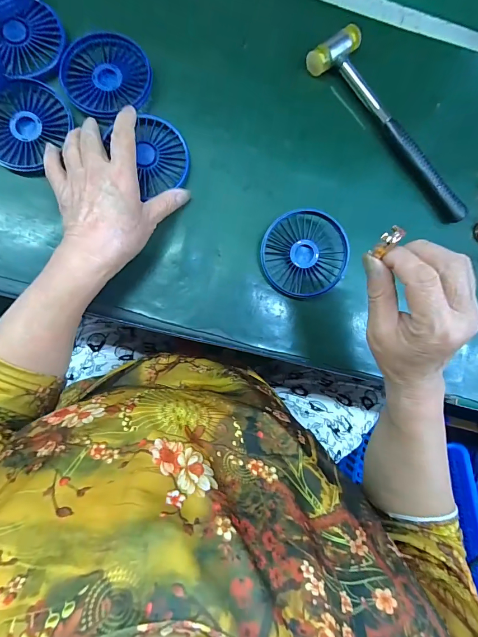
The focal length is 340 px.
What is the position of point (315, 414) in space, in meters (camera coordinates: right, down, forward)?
(0.126, 0.157, 0.551)

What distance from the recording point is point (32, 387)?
0.289m

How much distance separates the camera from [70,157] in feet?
0.981

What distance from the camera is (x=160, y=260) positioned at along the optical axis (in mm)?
342

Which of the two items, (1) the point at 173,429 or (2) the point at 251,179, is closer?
(1) the point at 173,429

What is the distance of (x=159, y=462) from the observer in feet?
0.705

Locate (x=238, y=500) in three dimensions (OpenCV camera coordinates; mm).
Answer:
(0, 116, 214)

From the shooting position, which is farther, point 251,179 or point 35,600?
point 251,179

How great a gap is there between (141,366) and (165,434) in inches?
6.55

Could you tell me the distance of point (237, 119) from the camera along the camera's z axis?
0.355 m

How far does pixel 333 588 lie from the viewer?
0.190 meters

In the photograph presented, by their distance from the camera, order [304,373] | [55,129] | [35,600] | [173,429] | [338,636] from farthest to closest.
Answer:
[304,373] → [55,129] → [173,429] → [338,636] → [35,600]

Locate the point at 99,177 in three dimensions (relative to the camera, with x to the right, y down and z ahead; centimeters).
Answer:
(-11.7, -11.9, 28.1)

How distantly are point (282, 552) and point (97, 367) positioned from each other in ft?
1.264

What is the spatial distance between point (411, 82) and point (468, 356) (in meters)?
0.337

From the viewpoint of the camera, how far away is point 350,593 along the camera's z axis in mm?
193

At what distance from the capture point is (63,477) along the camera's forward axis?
199 millimetres

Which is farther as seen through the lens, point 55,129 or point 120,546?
point 55,129

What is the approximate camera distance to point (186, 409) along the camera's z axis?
0.872 feet

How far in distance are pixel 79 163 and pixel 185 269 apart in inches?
5.19

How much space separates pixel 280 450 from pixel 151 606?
133mm

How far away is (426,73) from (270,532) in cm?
51.7

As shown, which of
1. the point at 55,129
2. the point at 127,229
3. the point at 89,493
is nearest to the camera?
the point at 89,493
